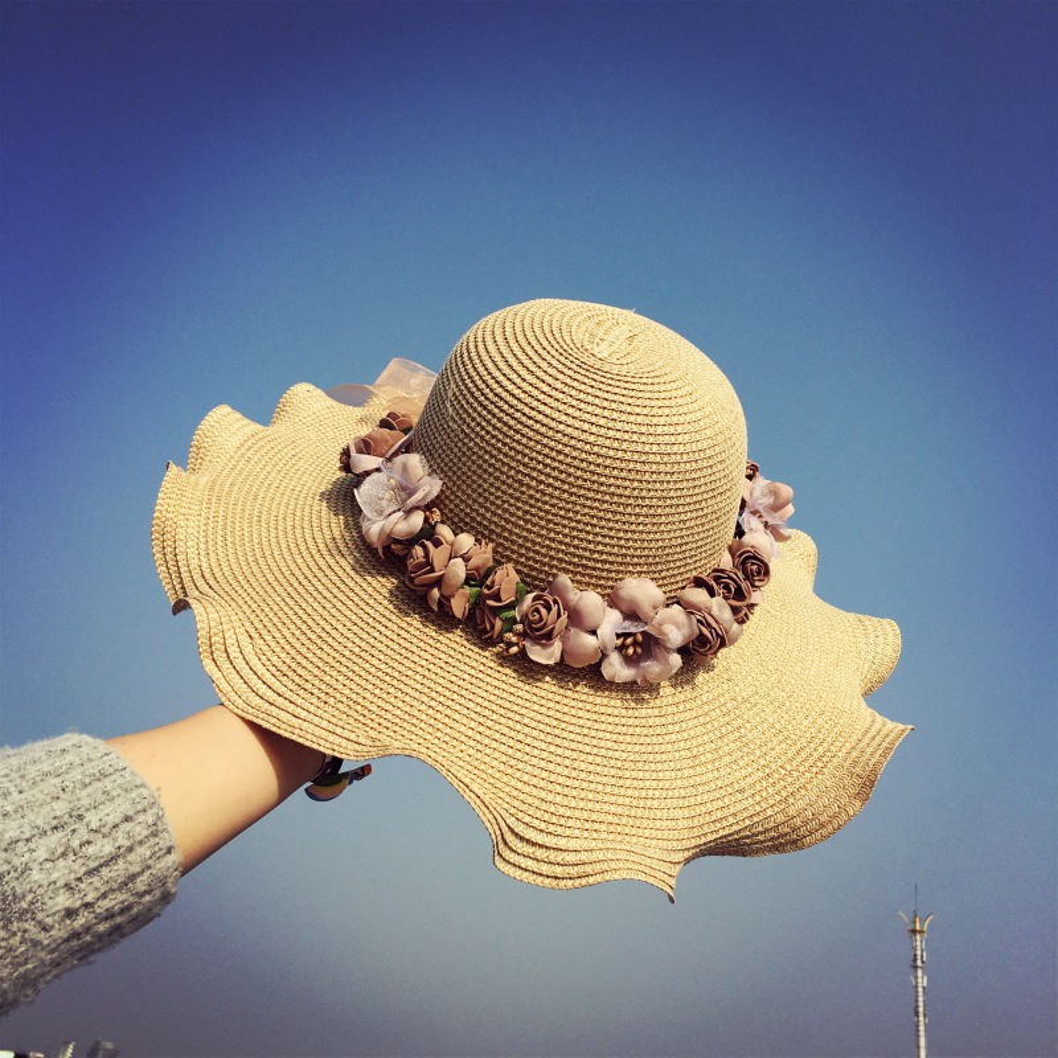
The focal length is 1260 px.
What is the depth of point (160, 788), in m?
0.545
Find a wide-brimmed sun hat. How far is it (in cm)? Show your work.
Pixel: (540, 597)
Endpoints: (191, 454), (894, 745)
Apparent size = sqrt((894 - 191)^2 + (745 - 454)^2) = 761 px
Actual size: about 41.4 cm
Distance = focal length * actual size / apparent size = 1260 * 41.4 / 761 = 68.5 cm
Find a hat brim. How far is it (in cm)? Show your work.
Pixel: (496, 708)
Endpoints: (152, 533), (861, 803)
Apparent size = sqrt((861 - 152)^2 + (803 - 533)^2) = 759 px
Actual size: about 40.8 cm
Distance = focal length * actual size / apparent size = 1260 * 40.8 / 759 = 67.7 cm
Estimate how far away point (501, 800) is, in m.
0.621
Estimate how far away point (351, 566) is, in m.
0.709
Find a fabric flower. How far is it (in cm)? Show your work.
Pixel: (636, 635)
Endpoints: (631, 577), (640, 683)
Apparent size = sqrt((640 - 631)^2 + (683 - 577)^2) = 106 px
Actual size: about 5.8 cm
Distance = focal length * actual size / apparent size = 1260 * 5.8 / 106 = 68.9 cm
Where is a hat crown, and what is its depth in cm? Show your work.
Pixel: (587, 446)
Endpoints: (437, 380), (735, 509)
Apparent size = sqrt((735 - 437)^2 + (509 - 380)^2) = 325 px
Actual size: about 17.8 cm
Distance = focal length * actual size / apparent size = 1260 * 17.8 / 325 = 69.0 cm
